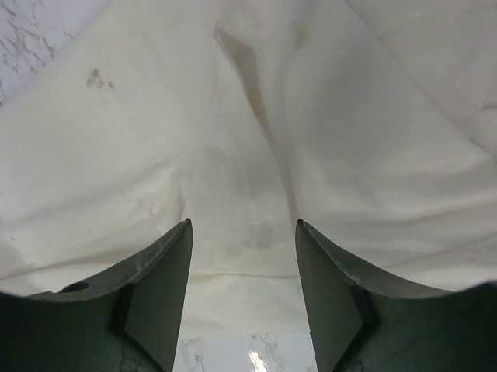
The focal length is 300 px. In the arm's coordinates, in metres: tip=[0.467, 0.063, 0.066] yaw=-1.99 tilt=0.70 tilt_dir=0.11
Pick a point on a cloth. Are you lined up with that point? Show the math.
Cloth: pixel (245, 118)
Going straight down, the gripper lands at: (274, 199)
Offset right in the picture ≈ -0.019 m
Offset up in the picture ≈ 0.051 m
Picture right, in the arm's axes = (cos(yaw), sin(yaw)) = (cos(-1.99), sin(-1.99)) = (-0.407, -0.913)
Picture up, in the arm's axes = (-sin(yaw), cos(yaw)) = (0.913, -0.407)
Move = offset right * picture right + offset up * picture up = -0.019 * (-0.407, -0.913) + 0.051 * (0.913, -0.407) = (0.054, -0.003) m
Target = tip + move = (0.467, 0.063) + (0.054, -0.003) = (0.521, 0.060) m
Length of the move = sqrt(0.054^2 + (-0.003)^2) = 0.054 m
Lined up (within 0.02 m)? 0.054 >= 0.02, so no
